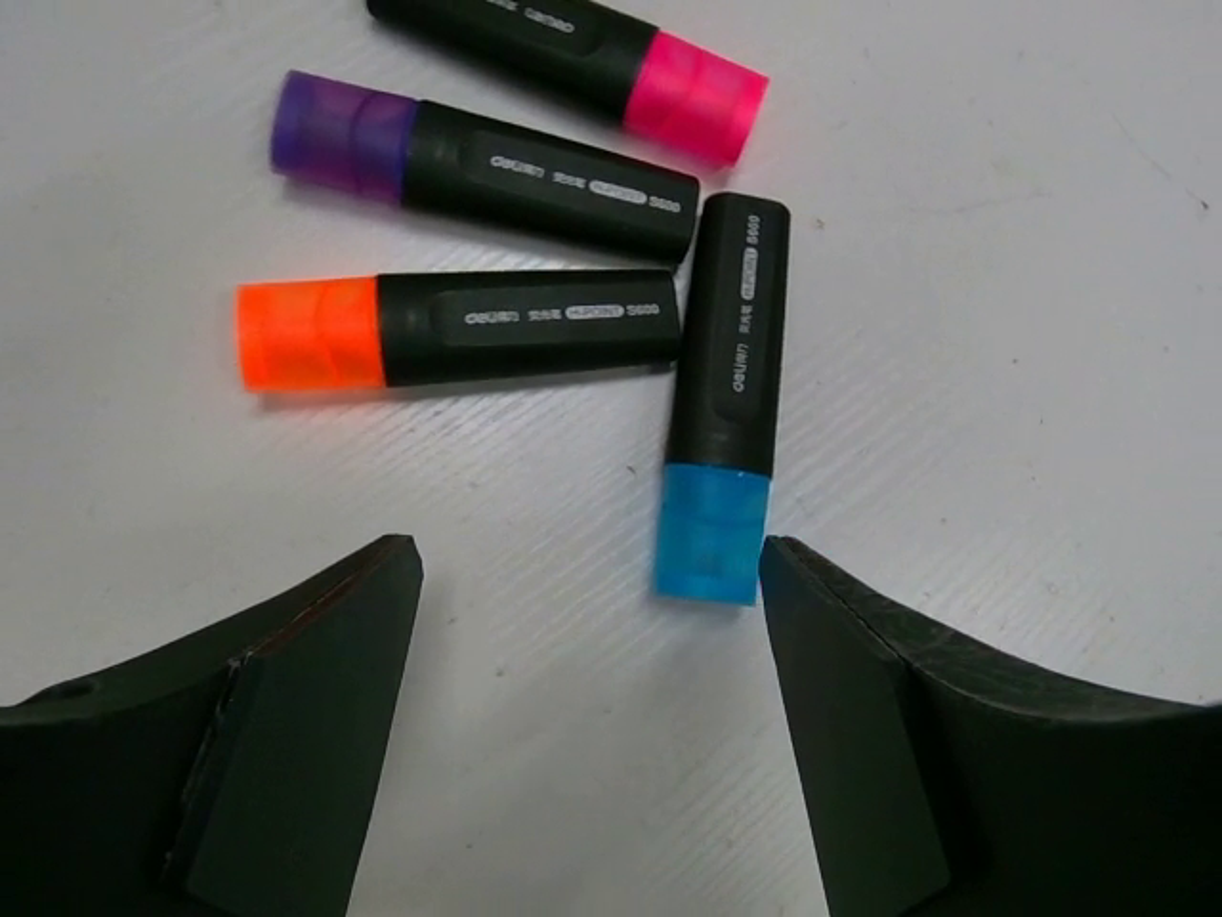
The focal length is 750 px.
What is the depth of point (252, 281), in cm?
18.6
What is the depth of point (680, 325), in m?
0.190
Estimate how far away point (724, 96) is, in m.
0.190
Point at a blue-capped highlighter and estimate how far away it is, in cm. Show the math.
Pixel: (728, 390)
Edge pixels: (705, 601), (748, 198)
Apparent size = √((748 − 705)² + (601 − 198)²) = 405 px
True size ≈ 10.2 cm
Distance = focal length × true size / apparent size = 750 × 10.2 / 405 = 18.9 cm
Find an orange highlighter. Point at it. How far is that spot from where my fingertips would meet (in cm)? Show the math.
Where the fingertips would meet: at (587, 550), depth ≈ 14.9 cm
Orange highlighter: at (392, 329), depth ≈ 17.3 cm
Forward = object depth − fingertip depth = 17.3 − 14.9 = 2.4 cm
Right of the fingertips ≈ -4.6 cm
Down from the fingertips ≈ -4.9 cm
Total distance = √(forward² + right² + down²) = √(2.4² + (-4.6)² + (-4.9)²) = 7.1 cm
